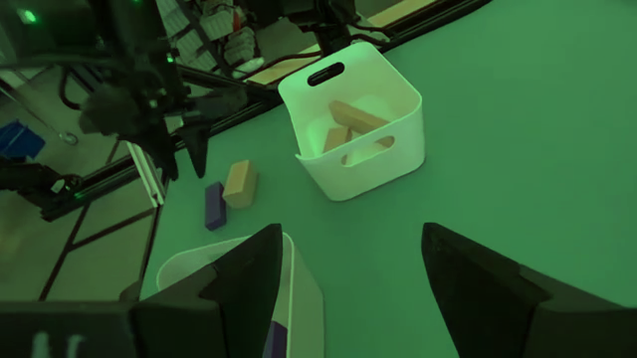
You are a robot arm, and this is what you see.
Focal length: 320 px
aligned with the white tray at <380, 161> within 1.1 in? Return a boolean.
False

